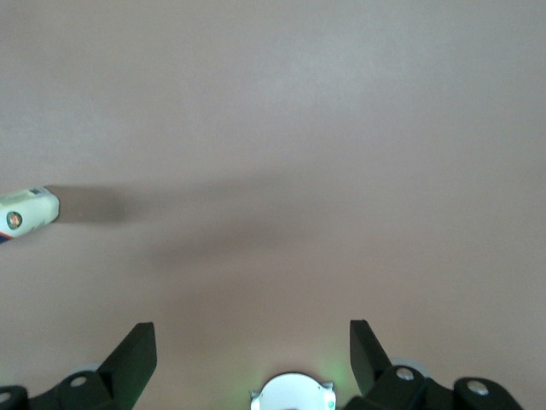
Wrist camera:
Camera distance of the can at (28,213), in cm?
Around 53cm.
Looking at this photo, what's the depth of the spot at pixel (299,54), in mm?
Around 552mm.
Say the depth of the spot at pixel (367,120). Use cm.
Around 58cm.
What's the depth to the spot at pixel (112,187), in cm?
Around 62cm.
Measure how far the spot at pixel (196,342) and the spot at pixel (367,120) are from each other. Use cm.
Around 56cm.
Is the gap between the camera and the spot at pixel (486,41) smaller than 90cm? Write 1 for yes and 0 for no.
1
